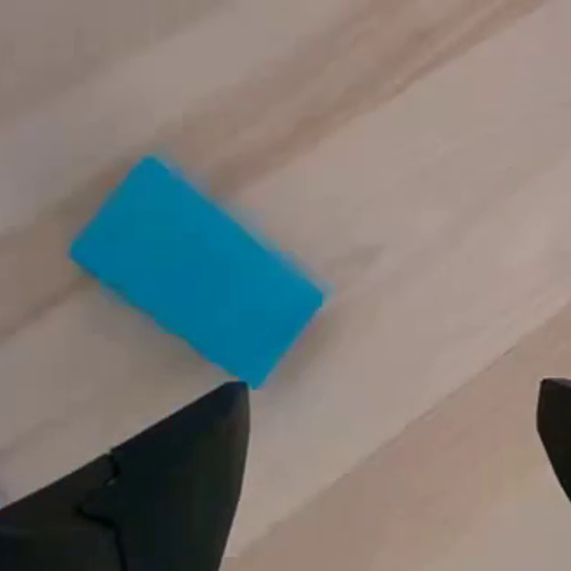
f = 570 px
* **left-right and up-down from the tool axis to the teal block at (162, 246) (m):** left 0.06, then up 0.02
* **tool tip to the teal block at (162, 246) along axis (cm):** 5
